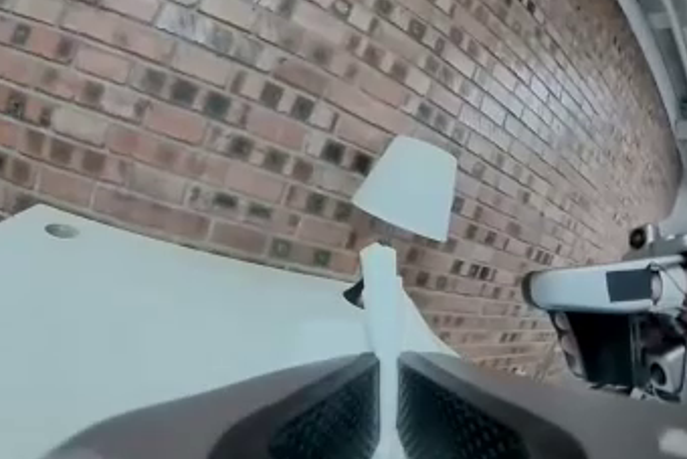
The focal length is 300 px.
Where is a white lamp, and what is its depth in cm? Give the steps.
Position in the image: (411, 185)
Endpoints: (397, 225), (429, 144)
Size in pixels = sqrt((429 - 397)^2 + (225 - 144)^2) = 87 px
Real size ≈ 17.0 cm
Depth = focal length * real size / size in pixels = 300 * 17.0 / 87 = 58.6 cm
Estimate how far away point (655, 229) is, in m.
0.202
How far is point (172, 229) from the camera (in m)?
0.543
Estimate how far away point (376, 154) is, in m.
0.726
